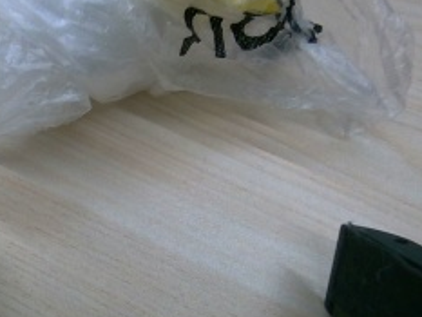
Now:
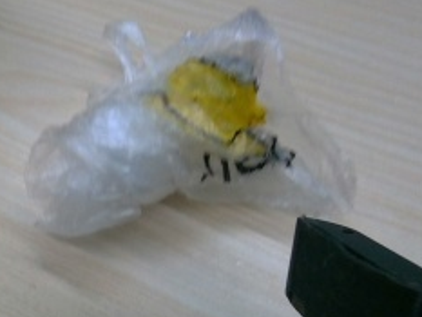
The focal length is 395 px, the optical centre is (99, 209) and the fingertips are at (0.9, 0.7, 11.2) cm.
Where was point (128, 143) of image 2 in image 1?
out of view
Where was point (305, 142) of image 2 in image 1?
[338, 6]
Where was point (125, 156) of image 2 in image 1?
[59, 1]
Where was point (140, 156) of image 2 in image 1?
[82, 2]
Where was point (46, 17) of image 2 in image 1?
out of view
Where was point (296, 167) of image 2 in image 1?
[324, 43]
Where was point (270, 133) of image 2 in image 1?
out of view
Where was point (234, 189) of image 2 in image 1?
[230, 73]
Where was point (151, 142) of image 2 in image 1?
out of view
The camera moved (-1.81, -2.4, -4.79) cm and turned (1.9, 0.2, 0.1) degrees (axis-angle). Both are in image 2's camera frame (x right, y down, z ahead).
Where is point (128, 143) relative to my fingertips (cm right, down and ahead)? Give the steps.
Same point in image 1: out of view, so can't triangulate
Estimated depth: about 13.6 cm
Right of the camera = (x - centre x) * depth / focal length = (128 - 99) * 13.6 / 395 = 1.0 cm
Down from the camera = (y - centre y) * depth / focal length = (143 - 209) * 13.6 / 395 = -2.3 cm
From the fingertips = (right, down, depth) - fingertips = (1.0, -2.3, 13.6) - (0.9, 0.7, 11.2) = (0.1, -3.0, 2.4) cm
If I closed now, would that point be between the fingertips? no
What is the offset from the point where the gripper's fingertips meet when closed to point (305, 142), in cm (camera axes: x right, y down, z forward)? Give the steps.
Same point in image 1: (338, 6)
Lens distortion: small
With the camera's turn undone = (338, 6) rotated by (-1.9, -0.2, -0.1) degrees = (332, 22)
Shift in y = 22 - 142 = -120 px
Pixels from centre = 22 - 209 = -187 px
Depth = (focal length * move down - pixels from centre * move ahead) / shift = (395 * (-2.4) - (-187) * (-4.79)) / (-120) = (-948 - 895.73) / (-120) = -1843.73 / (-120) = 15.4 cm
Right of the camera = (x - centre x) * depth / focal length = (305 - 99) * 15.4 / 395 = 8.0 cm
Down from the camera = (y - centre y) * depth / focal length = (142 - 209) * 15.4 / 395 = -2.6 cm
From the fingertips = (right, down, depth) - fingertips = (8.0, -2.6, 15.4) - (0.9, 0.7, 11.2) = (7.1, -3.3, 4.2) cm
If I closed now, would that point be between the fingertips? no
